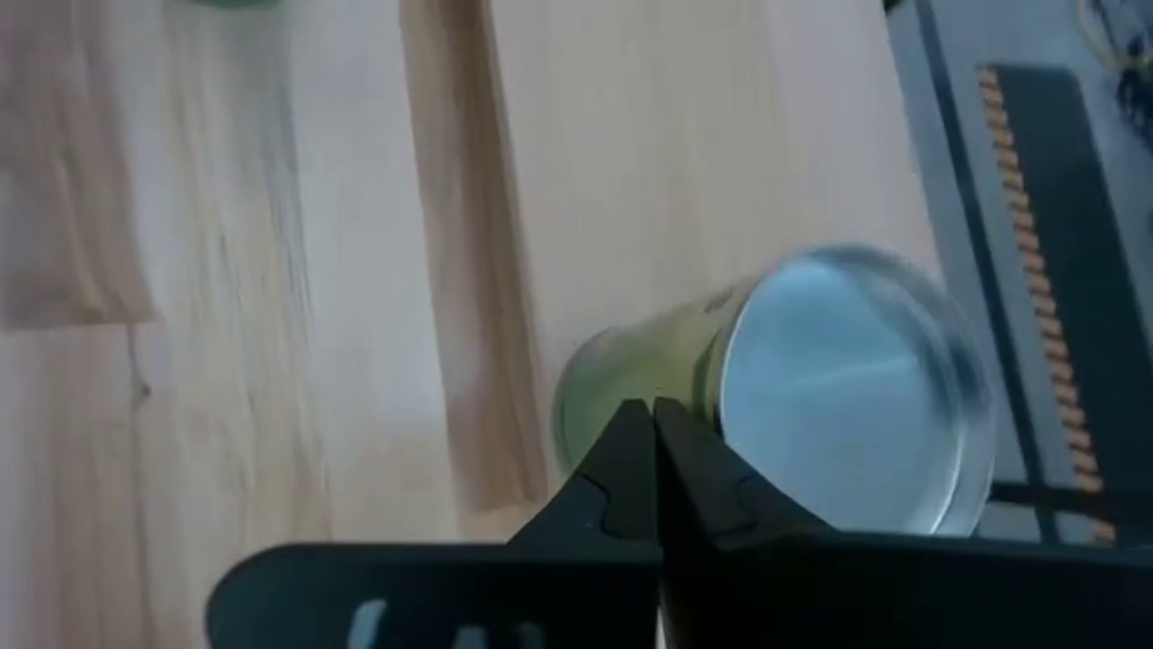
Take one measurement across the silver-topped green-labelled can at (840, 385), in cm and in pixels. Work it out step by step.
Actual span ≈ 10.9 cm
Opposite edges: (599, 335), (990, 416)
Apparent span = sqrt((990 - 599)^2 + (416 - 335)^2) = 399 px
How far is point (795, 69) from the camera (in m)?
0.260
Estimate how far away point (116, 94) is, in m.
0.200
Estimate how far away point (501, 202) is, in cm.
24.5
